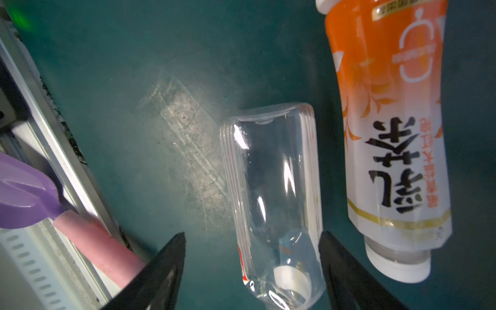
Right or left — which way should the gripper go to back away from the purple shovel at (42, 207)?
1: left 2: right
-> 2
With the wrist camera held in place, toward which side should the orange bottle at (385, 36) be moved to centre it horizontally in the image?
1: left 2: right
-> 1
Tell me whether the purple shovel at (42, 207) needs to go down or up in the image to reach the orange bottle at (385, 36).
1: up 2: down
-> 1
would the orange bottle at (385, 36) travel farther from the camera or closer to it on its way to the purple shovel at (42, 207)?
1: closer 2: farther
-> 2
